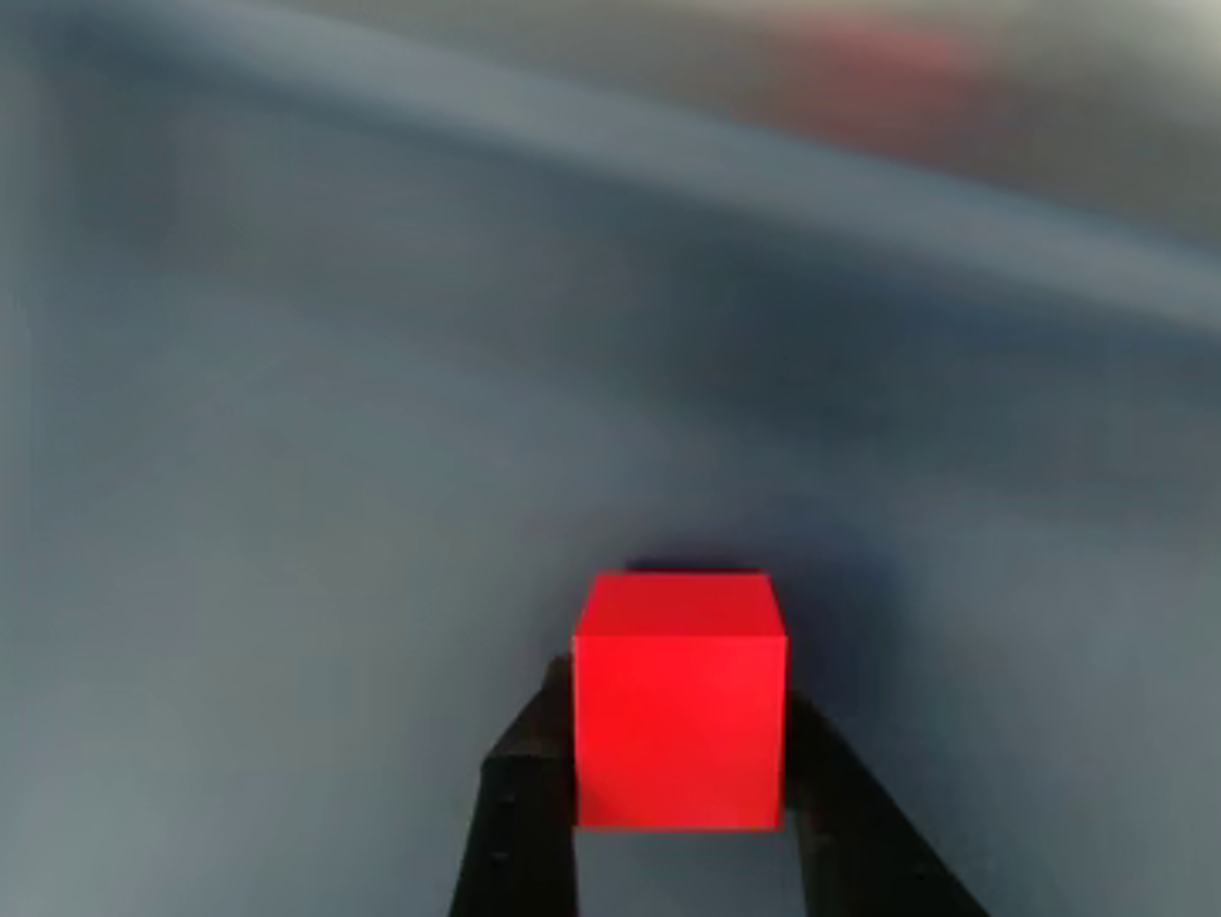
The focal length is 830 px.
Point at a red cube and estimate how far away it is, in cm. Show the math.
Location: (681, 654)
Edges: (681, 573), (681, 827)
Apparent size = 827 − 573 = 254 px
Actual size ≈ 3.6 cm
Distance = focal length × actual size / apparent size = 830 × 3.6 / 254 = 11.8 cm
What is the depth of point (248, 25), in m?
0.141
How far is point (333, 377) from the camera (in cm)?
14.3
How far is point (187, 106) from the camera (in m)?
0.144
